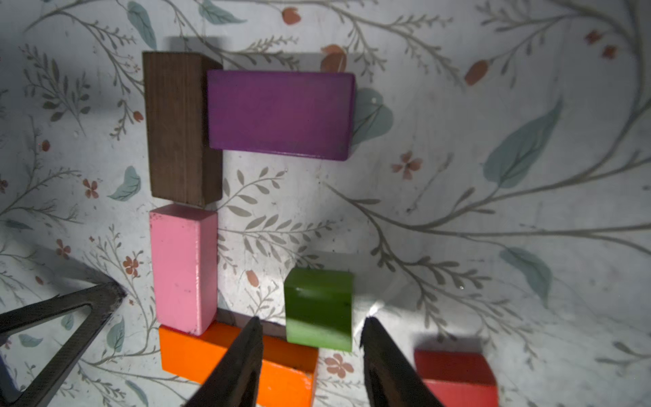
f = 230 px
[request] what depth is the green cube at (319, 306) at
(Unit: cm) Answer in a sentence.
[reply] Looking through the camera, the green cube at (319, 306) is about 9.9 centimetres away.
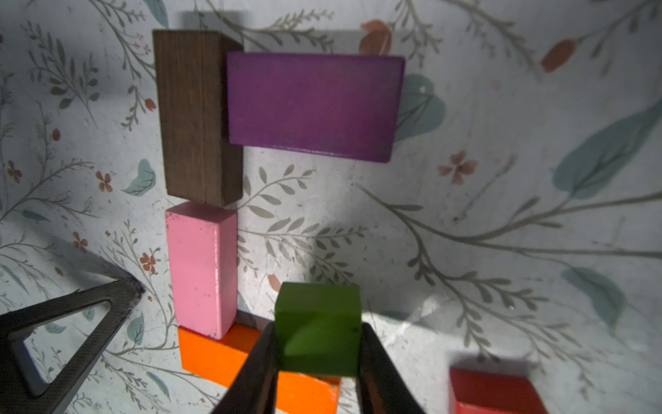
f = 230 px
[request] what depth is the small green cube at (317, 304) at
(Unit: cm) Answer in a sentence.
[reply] Looking through the camera, the small green cube at (317, 304) is about 7.7 centimetres away.
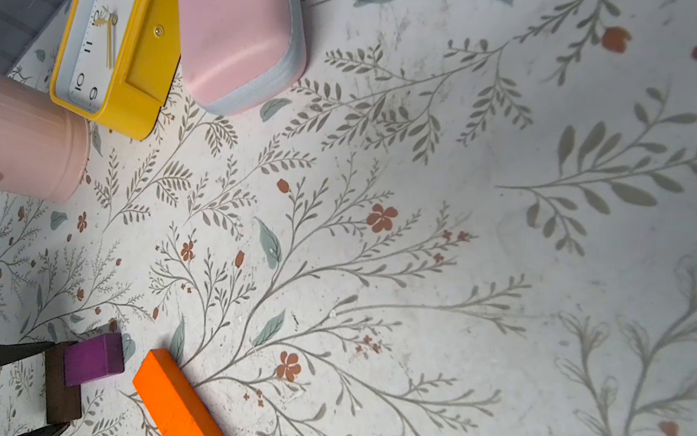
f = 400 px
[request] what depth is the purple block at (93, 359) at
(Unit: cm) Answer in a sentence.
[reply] Looking through the camera, the purple block at (93, 359) is about 26.7 centimetres away.
